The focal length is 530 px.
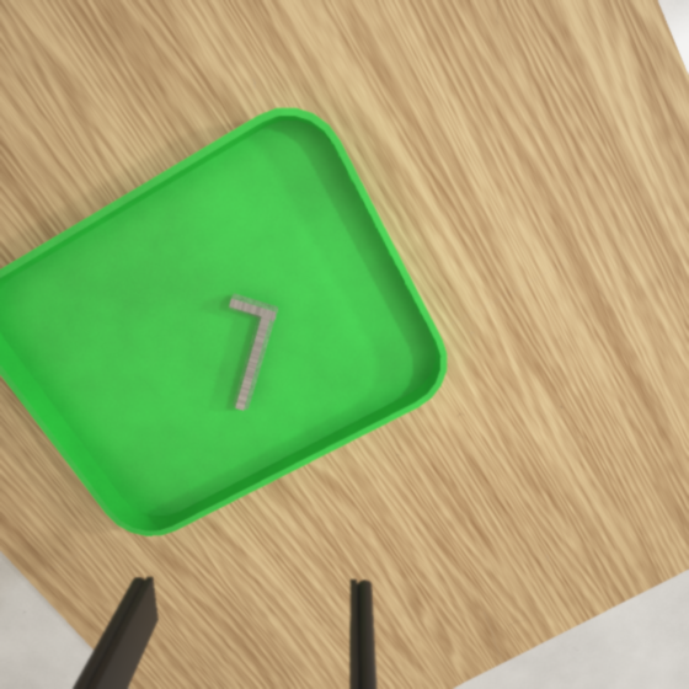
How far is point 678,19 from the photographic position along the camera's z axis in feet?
0.691

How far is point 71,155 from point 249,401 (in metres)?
0.126

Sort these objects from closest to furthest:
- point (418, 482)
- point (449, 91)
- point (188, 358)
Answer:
point (449, 91), point (188, 358), point (418, 482)

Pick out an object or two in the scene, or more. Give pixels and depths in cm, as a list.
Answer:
- tray (174,347): 23.7 cm
- hex key (255,347): 23.1 cm

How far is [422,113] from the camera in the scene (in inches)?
8.51

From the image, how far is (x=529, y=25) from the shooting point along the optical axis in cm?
20.9

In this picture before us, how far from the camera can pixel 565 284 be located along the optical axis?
235 millimetres

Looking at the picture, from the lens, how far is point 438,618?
280 millimetres

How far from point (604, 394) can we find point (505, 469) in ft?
0.192

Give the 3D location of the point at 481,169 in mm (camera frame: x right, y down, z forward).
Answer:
(57, -73, 222)

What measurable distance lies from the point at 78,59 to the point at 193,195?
6.7 centimetres

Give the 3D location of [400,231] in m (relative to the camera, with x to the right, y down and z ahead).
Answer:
(0.024, -0.048, 0.228)

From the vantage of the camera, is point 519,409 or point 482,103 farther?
point 519,409

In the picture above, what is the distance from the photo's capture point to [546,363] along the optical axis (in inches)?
9.64

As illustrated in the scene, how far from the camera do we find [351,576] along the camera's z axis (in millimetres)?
273

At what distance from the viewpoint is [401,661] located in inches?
11.31

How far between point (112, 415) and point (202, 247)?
8.9 cm

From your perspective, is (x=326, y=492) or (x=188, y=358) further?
(x=326, y=492)
